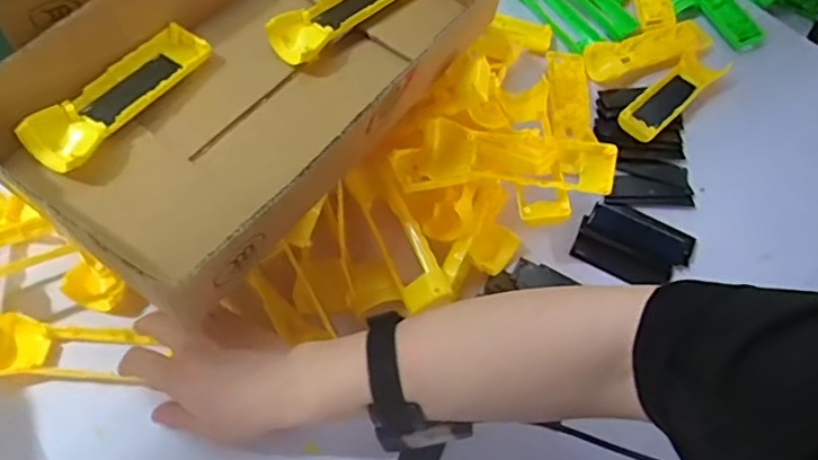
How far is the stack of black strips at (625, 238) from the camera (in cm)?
62.0
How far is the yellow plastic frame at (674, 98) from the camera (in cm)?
71.7
